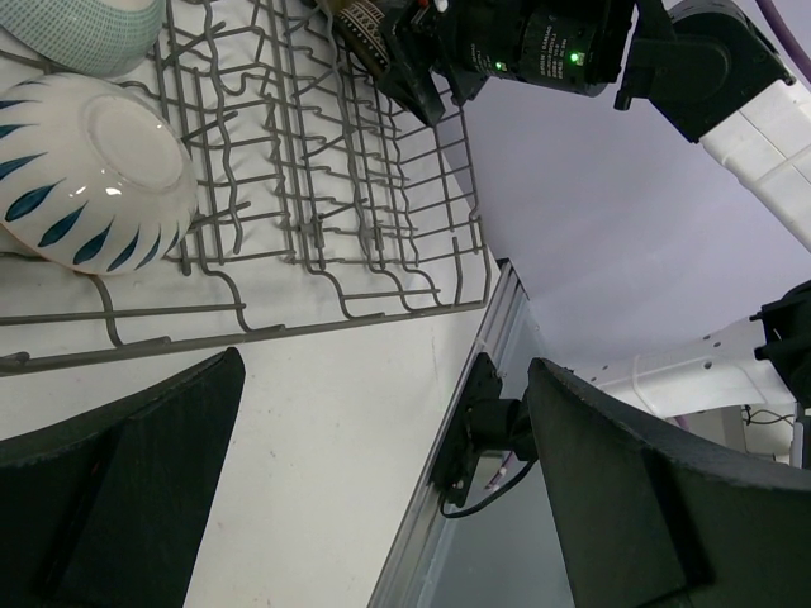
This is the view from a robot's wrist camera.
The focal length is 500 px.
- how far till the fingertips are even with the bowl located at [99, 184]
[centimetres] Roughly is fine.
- 12 cm or so.
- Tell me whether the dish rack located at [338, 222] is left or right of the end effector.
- Left for the dish rack located at [338, 222].
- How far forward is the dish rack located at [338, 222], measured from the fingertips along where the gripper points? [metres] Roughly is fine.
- I'd say 0.29 m.
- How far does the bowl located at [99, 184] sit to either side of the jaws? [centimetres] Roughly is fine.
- It comes to 15 cm to the left.
